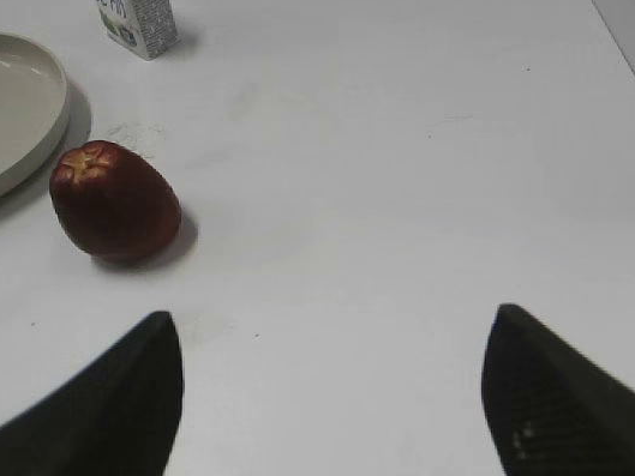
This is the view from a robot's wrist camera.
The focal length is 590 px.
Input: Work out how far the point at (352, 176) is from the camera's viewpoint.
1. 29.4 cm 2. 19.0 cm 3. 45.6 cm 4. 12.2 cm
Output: 3
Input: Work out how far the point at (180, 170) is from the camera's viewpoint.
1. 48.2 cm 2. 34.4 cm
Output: 1
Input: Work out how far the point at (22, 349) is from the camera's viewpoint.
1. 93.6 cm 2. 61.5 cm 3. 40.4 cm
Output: 3
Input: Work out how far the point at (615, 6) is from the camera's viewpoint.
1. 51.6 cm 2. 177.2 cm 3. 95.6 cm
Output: 1
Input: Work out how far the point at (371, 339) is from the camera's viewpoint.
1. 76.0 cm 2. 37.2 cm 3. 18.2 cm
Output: 2
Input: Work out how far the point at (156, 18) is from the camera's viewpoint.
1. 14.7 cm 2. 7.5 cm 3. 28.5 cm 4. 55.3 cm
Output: 4
